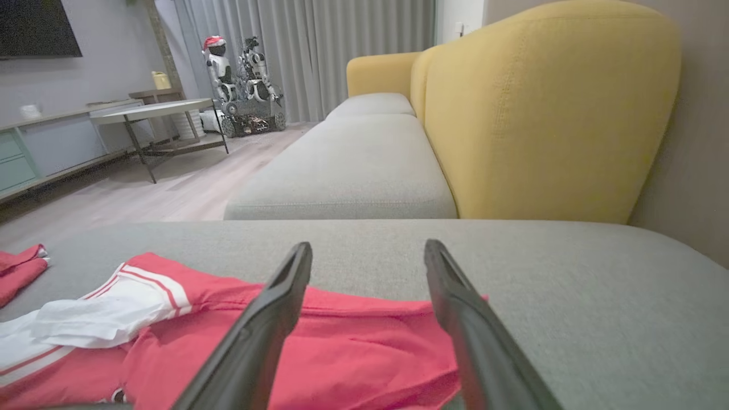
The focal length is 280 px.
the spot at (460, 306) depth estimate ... 7.8 cm
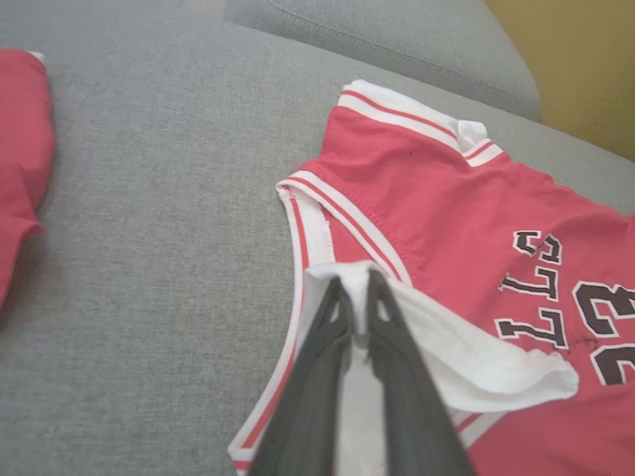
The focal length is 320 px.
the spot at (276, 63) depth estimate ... 28.4 cm
